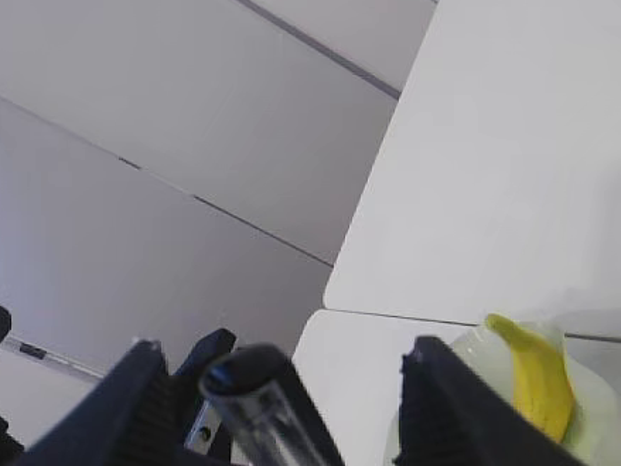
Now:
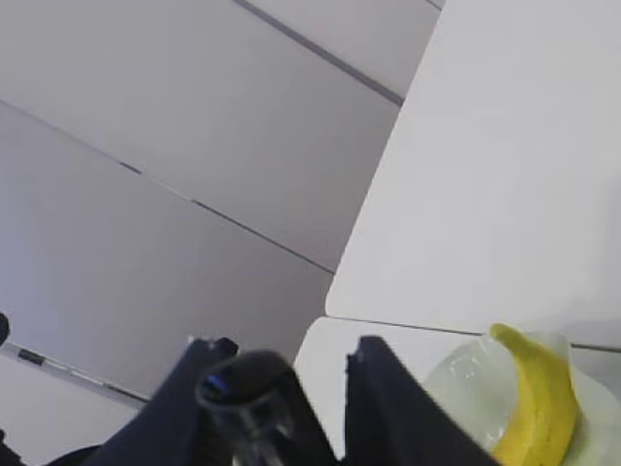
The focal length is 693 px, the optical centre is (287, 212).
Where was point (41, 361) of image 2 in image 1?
[43, 355]
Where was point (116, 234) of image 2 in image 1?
[116, 229]
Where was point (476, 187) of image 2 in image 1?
[472, 180]
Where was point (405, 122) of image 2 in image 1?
[401, 117]
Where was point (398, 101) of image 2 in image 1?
[395, 94]
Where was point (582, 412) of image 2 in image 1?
[577, 401]
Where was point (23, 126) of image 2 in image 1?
[22, 122]
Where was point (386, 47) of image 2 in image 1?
[384, 41]
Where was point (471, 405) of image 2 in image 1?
hidden
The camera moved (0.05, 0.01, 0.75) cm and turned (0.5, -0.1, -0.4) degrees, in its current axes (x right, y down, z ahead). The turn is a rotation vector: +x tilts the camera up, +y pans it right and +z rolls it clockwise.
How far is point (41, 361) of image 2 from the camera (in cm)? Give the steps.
In image 1: (43, 355)
Lens distortion: small
Corrected for the turn = (43, 355) rotated by (-0.5, 0.1, 0.4) degrees = (43, 360)
Parallax in x = 43 - 41 = 2 px, too small to triangulate
Depth by eye ~ 132.6 cm
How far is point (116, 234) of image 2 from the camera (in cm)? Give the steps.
In image 1: (116, 229)
Lens distortion: small
Corrected for the turn = (116, 229) rotated by (-0.5, 0.1, 0.4) degrees = (117, 234)
Parallax in x = 117 - 116 = 1 px, too small to triangulate
Depth by eye ~ 141.8 cm
